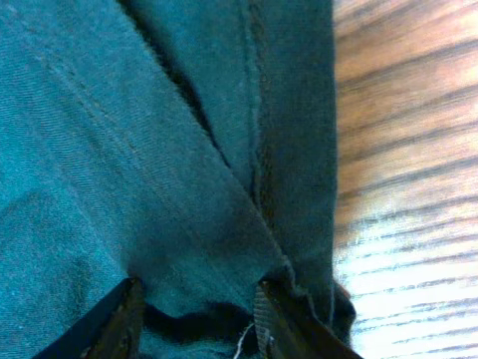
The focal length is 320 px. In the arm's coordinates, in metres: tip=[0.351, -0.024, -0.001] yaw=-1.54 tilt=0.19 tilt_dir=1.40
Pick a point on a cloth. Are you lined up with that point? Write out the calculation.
Cloth: at (108, 150)
Spot straight below the gripper: (197, 293)
Error right in the picture: about -0.025 m
Error up in the picture: about 0.042 m
Picture right, in the arm's axes = (cos(yaw), sin(yaw)) = (cos(-1.54), sin(-1.54)) = (0.031, -1.000)
Picture up, in the arm's axes = (-sin(yaw), cos(yaw)) = (1.000, 0.031)
Move = error right * picture right + error up * picture up = -0.025 * (0.031, -1.000) + 0.042 * (1.000, 0.031) = (0.041, 0.026) m
Goal = tip + move = (0.351, -0.024) + (0.041, 0.026) = (0.392, 0.002) m
Length of the move = sqrt(0.041^2 + 0.026^2) = 0.049 m
Lined up (within 0.02 m)? 0.049 >= 0.02, so no
